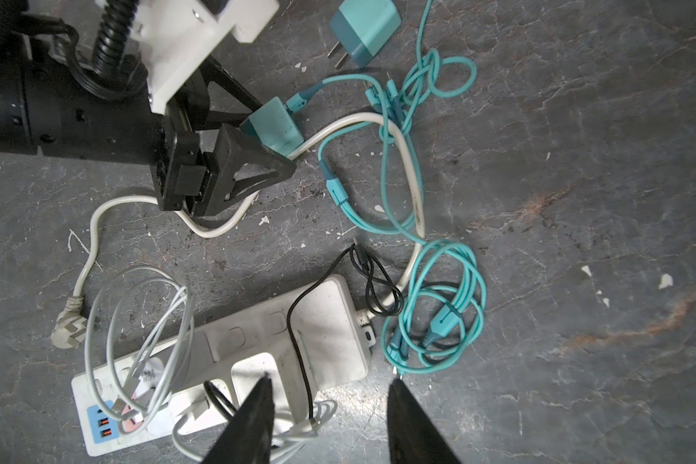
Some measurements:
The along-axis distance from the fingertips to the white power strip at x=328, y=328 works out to 10 centimetres.
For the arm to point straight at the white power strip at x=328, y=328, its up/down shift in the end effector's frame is 7 centimetres down.
